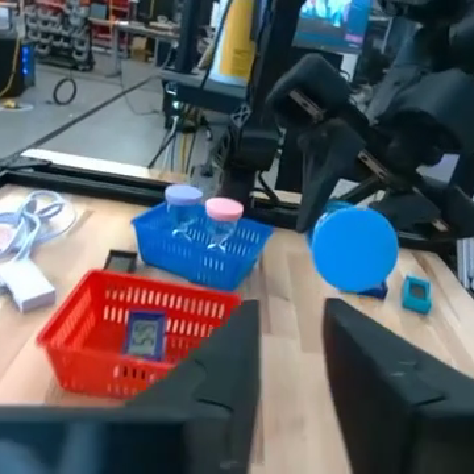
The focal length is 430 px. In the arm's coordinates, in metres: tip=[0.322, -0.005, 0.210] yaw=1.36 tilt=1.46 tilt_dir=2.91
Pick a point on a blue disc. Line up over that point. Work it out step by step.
Blue disc: at (354, 237)
Going straight down, the gripper lands: below the image
Gap right in the image ≈ 0.045 m
Gap up in the image ≈ 0.107 m
Image right, in the arm's axes = (cos(yaw), sin(yaw)) = (cos(1.36), sin(1.36)) = (0.209, 0.978)
Image up, in the arm's axes = (-sin(yaw), cos(yaw)) = (-0.978, 0.209)
Move = gap right × image right + gap up × image up = 0.045 × (0.209, 0.978) + 0.107 × (-0.978, 0.209) = (-0.095, 0.066) m
Goal = tip + move = (0.322, -0.005) + (-0.095, 0.066) = (0.227, 0.061) m
Length of the move = √((-0.095)² + 0.066²) = 0.116 m
Lined up before moving (within 0.02 m)? 0.116 ≥ 0.02, so no
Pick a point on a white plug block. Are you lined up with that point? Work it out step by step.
White plug block: at (21, 277)
Going straight down, the gripper lands: below the image
Gap right in the image ≈ -0.224 m
Gap up in the image ≈ 0.291 m
Image right, in the arm's axes = (cos(yaw), sin(yaw)) = (cos(1.36), sin(1.36)) = (0.209, 0.978)
Image up, in the arm's axes = (-sin(yaw), cos(yaw)) = (-0.978, 0.209)
Move = gap right × image right + gap up × image up = -0.224 × (0.209, 0.978) + 0.291 × (-0.978, 0.209) = (-0.331, -0.158) m
Goal = tip + move = (0.322, -0.005) + (-0.331, -0.158) = (-0.009, -0.163) m
Length of the move = √((-0.331)² + (-0.158)²) = 0.367 m
Lined up (within 0.02 m)? 0.367 ≥ 0.02, so no
